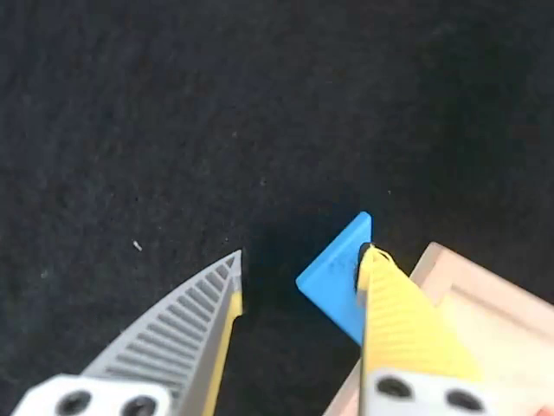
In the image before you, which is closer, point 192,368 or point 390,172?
point 192,368

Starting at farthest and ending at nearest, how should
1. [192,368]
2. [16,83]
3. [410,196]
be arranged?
[410,196], [16,83], [192,368]

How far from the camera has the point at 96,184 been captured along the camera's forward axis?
0.397 ft

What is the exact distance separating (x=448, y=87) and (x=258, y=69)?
0.063m

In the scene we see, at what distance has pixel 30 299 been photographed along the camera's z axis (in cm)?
12.5

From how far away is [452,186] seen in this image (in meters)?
0.135

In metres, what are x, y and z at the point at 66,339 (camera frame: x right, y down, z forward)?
(-0.066, 0.044, 0.129)

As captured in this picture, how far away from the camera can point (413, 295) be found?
4.12 inches

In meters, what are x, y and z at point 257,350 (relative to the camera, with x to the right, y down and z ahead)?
(-0.004, 0.051, 0.138)

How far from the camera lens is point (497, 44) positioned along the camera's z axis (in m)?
0.129

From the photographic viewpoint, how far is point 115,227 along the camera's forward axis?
4.89 inches

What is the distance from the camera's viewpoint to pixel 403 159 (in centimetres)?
13.1

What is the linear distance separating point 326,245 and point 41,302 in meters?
0.094

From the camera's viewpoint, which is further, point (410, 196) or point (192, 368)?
point (410, 196)

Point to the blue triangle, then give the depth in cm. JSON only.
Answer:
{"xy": [333, 278], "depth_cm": 13.5}

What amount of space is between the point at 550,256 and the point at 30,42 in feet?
0.612

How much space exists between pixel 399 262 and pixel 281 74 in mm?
75

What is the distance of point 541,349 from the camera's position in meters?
0.152
